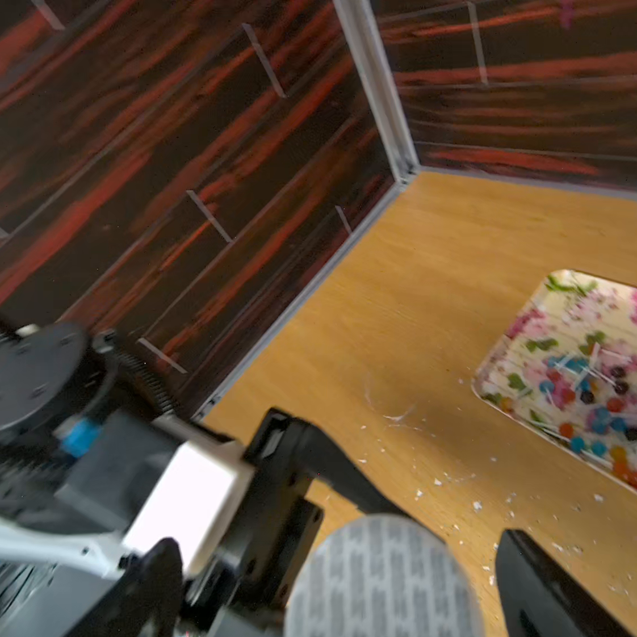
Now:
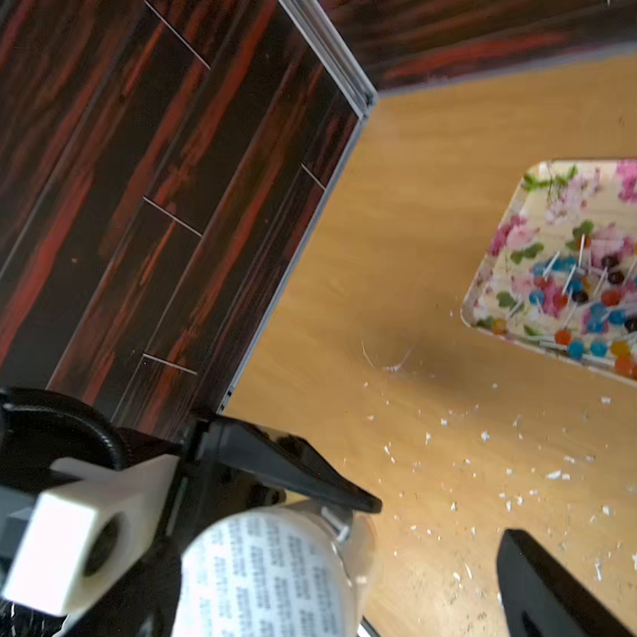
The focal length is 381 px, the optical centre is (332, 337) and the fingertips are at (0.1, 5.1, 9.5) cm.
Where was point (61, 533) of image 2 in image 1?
[195, 487]
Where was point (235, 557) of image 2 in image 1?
[374, 556]
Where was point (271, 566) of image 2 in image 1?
[410, 576]
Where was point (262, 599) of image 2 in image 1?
[399, 605]
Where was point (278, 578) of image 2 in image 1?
[417, 588]
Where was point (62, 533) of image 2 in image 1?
[196, 488]
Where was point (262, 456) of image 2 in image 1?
[335, 464]
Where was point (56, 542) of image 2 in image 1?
[190, 495]
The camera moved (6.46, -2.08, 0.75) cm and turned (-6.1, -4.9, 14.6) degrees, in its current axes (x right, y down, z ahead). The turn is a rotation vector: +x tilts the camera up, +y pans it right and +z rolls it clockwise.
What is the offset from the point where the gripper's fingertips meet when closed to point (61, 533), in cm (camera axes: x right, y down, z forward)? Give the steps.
Same point in image 1: (195, 487)
Lens distortion: small
Corrected for the turn = (195, 487) rotated by (6.1, 4.9, -14.6) degrees = (269, 463)
Parallax in x = 269 - 61 = 208 px
Pixels from centre = 269 - 332 = -63 px
Depth = (focal length · move right - pixels from centre · move ahead) / parallax = (381 · 6.46 - (-63) · 0.75) / 208 = (2461.26 - (-47.25)) / 208 = 2508.51 / 208 = 12.1 cm
Right of the camera ≈ -8.7 cm
Down from the camera ≈ 5.8 cm
Offset = (right, down, depth) - fingertips = (-8.7, 5.8, 12.1) - (0.1, 5.1, 9.5) = (-8.8, 0.7, 2.6) cm
If I closed now, would that point be between the fingertips? no
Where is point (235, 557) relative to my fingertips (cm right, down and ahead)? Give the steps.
Same point in image 1: (374, 556)
Lens distortion: small
Corrected for the turn = (374, 556) rotated by (6.1, 4.9, -14.6) degrees = (451, 488)
Parallax in x = 451 - 235 = 216 px
Pixels from centre = 451 - 332 = 119 px
Depth = (focal length · move right - pixels from centre · move ahead) / parallax = (381 · 6.46 - 119 · 0.75) / 216 = (2461.26 - 89.25) / 216 = 2372.01 / 216 = 11.0 cm
Right of the camera ≈ -2.8 cm
Down from the camera ≈ 5.9 cm
Offset = (right, down, depth) - fingertips = (-2.8, 5.9, 11.0) - (0.1, 5.1, 9.5) = (-2.9, 0.8, 1.5) cm
If I closed now, would that point be between the fingertips? maybe
